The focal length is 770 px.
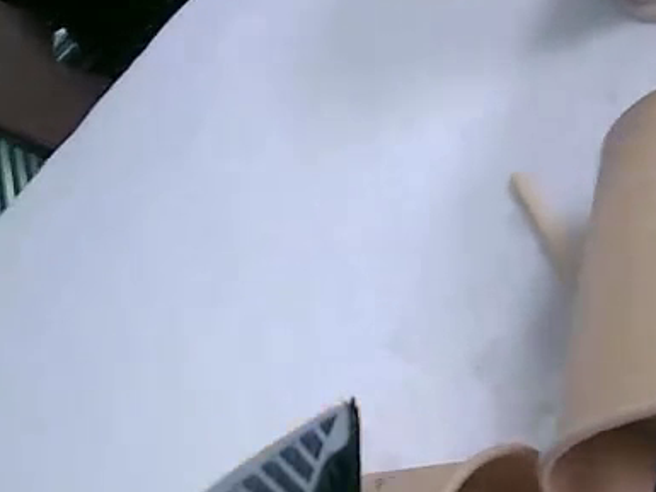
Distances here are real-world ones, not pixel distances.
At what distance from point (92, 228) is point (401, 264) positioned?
0.632 feet

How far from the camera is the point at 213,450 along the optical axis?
10.80 inches

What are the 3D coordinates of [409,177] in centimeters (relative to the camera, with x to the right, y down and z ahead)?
(2.7, -2.3, 25.7)

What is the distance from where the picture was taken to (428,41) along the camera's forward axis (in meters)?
0.273

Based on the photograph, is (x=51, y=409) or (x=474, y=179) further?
(x=51, y=409)

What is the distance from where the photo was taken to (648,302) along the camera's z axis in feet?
0.418

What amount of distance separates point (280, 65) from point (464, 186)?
4.65 inches

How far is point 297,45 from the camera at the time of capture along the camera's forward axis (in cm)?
32.3

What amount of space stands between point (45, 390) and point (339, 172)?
18.0 cm

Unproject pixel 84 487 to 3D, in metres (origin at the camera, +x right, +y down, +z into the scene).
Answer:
(-0.097, 0.097, 0.315)

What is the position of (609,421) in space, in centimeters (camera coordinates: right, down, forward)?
(4.4, 2.8, 11.8)

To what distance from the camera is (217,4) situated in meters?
0.378

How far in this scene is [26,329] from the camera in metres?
0.393

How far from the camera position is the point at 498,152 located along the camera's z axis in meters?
0.237

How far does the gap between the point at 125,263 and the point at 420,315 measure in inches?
6.52

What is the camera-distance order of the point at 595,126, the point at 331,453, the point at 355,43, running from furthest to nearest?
the point at 355,43
the point at 595,126
the point at 331,453

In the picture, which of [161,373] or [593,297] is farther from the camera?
[161,373]

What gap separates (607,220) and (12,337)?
13.03 inches

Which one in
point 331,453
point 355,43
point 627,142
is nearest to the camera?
point 331,453

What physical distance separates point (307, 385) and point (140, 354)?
9.4 centimetres

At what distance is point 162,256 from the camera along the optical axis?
13.15 inches

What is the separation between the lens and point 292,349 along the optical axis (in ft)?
0.873

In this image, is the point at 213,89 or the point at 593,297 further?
the point at 213,89
